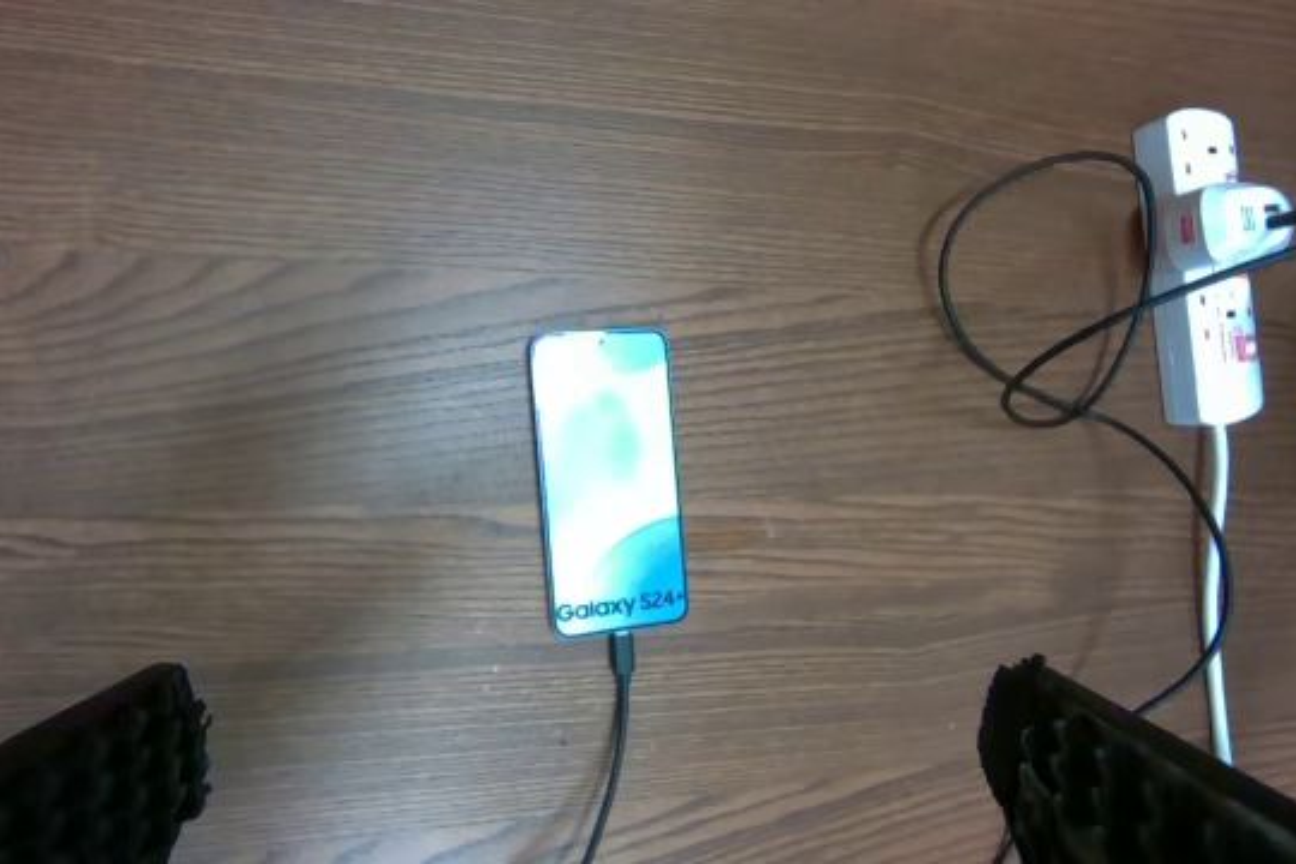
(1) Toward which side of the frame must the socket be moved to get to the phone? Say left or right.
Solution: left
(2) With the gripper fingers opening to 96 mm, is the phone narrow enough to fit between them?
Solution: yes
